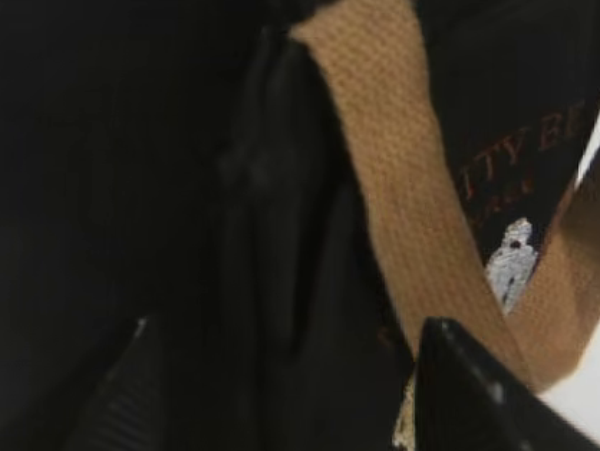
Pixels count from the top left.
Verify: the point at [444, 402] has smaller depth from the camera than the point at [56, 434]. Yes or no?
no
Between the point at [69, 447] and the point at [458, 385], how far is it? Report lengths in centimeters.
5.1 cm
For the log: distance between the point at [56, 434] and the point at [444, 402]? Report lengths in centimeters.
5.3 cm
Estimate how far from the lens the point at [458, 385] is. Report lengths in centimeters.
9.8 cm
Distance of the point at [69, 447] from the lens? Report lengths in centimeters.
7.9 cm
